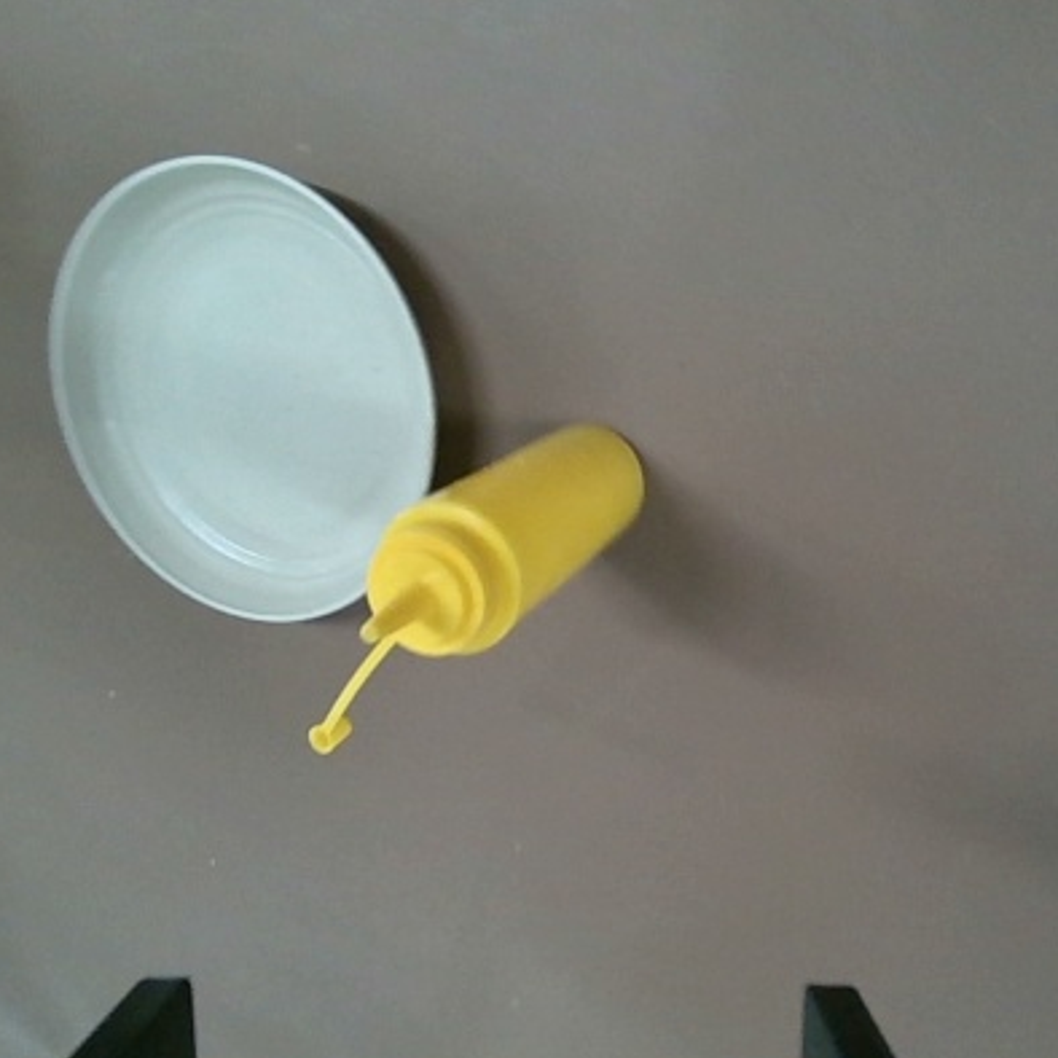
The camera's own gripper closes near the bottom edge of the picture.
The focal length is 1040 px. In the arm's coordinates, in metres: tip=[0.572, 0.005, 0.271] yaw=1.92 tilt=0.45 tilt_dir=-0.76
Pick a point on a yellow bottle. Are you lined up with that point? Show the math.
Yellow bottle: pixel (471, 557)
Going straight down, the gripper lands at: (822, 580)
Gap right in the picture ≈ -0.073 m
Gap up in the picture ≈ 0.037 m
Picture right, in the arm's axes = (cos(yaw), sin(yaw)) = (cos(1.92), sin(1.92)) = (-0.342, 0.940)
Picture up, in the arm's axes = (-sin(yaw), cos(yaw)) = (-0.940, -0.342)
Move = gap right * picture right + gap up * picture up = -0.073 * (-0.342, 0.940) + 0.037 * (-0.940, -0.342) = (-0.010, -0.081) m
Goal = tip + move = (0.572, 0.005) + (-0.010, -0.081) = (0.562, -0.076) m
Length of the move = sqrt((-0.010)^2 + (-0.081)^2) = 0.082 m
Lined up (within 0.02 m)? 0.082 >= 0.02, so no
